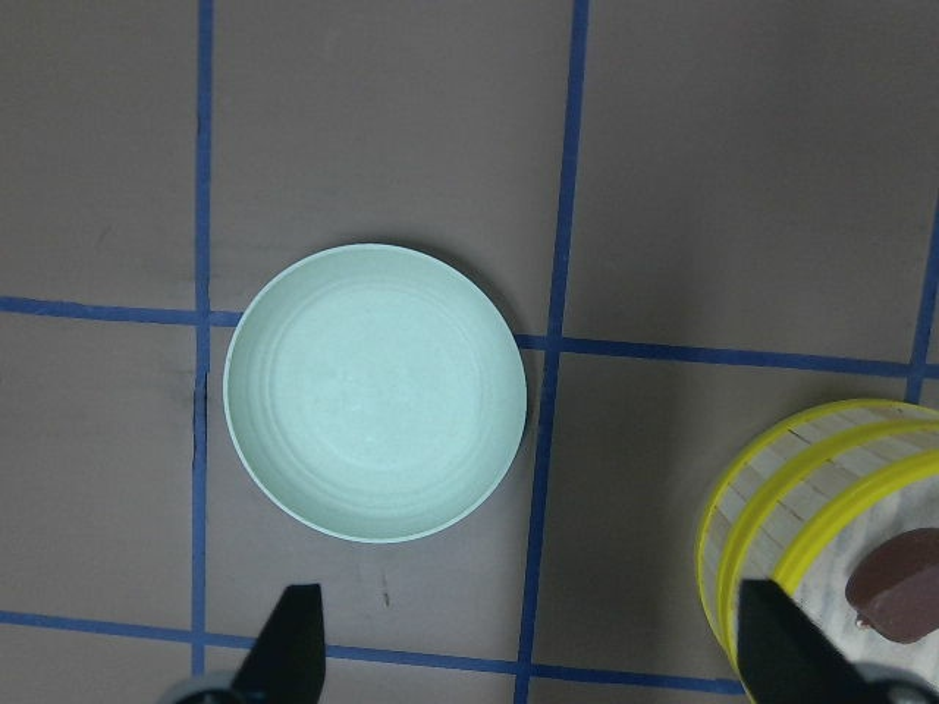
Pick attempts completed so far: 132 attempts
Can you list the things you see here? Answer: Pale green plate, yellow-rimmed round container, brown object, gripper fingers, blue-lined grey surface
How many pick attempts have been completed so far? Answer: So far, 132 attempts have been completed.
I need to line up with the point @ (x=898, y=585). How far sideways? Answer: Right 21.7 cm.
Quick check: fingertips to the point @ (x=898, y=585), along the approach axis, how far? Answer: Around 19.6 cm.
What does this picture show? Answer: A robot's wrist camera looks down on a grey surface with a grid of blue lines, where a pale green plate sits near a yellow-rimmed round container with something brown in it.
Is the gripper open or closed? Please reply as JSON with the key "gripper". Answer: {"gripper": "open"}
